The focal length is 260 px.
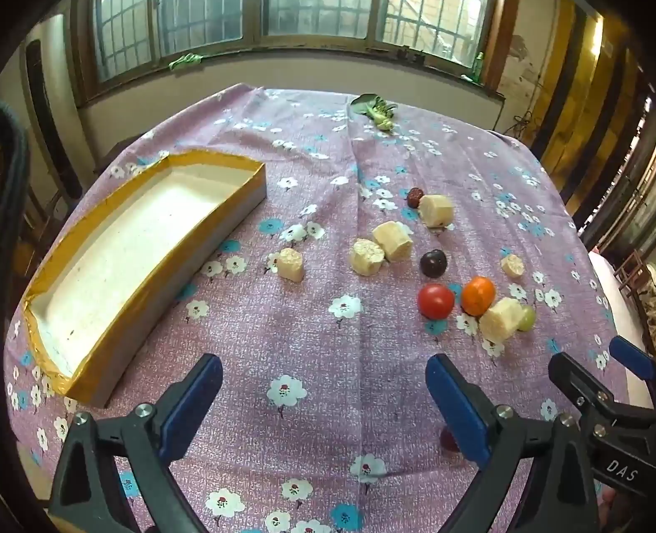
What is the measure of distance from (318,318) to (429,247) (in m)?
0.144

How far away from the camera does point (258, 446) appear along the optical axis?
0.134 meters

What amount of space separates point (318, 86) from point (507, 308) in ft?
4.392

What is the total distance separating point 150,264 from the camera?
0.708ft

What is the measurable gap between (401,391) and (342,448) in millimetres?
60

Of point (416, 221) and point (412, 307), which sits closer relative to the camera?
point (412, 307)

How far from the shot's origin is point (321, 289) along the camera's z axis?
0.214m

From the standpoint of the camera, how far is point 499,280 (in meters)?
0.241

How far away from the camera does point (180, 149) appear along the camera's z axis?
0.370m

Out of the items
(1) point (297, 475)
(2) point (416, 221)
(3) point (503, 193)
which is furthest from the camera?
(3) point (503, 193)

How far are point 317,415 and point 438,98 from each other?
1.472m

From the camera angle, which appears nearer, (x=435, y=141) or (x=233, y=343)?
(x=233, y=343)

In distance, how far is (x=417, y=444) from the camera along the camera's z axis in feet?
0.462

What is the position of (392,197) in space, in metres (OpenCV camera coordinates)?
(0.081, -0.087, 0.308)

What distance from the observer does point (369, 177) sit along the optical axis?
0.330 metres

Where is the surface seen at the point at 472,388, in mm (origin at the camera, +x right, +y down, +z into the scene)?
(55, 45, 77)

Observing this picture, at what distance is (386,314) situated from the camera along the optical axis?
205 millimetres

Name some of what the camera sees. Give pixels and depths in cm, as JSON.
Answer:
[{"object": "box", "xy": [244, 197], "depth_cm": 24.2}]
